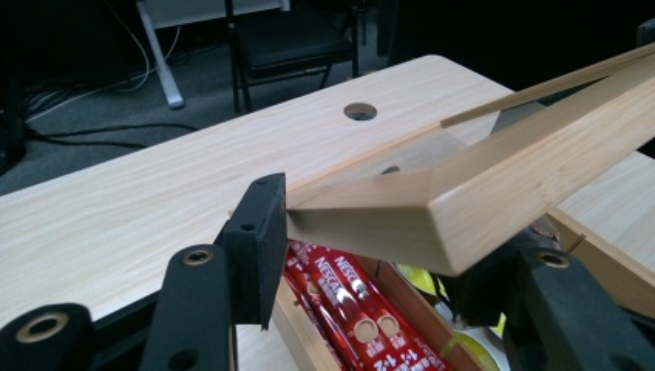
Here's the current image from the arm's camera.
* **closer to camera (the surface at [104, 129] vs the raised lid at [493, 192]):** The raised lid at [493, 192]
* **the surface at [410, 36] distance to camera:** 146 centimetres
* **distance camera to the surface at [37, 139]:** 145 centimetres
